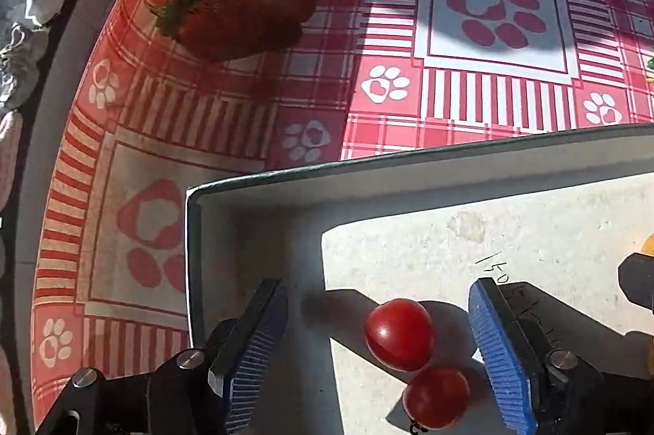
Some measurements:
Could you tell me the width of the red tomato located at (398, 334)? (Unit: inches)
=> 0.9 inches
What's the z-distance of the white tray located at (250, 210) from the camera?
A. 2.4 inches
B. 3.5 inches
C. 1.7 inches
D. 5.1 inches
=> D
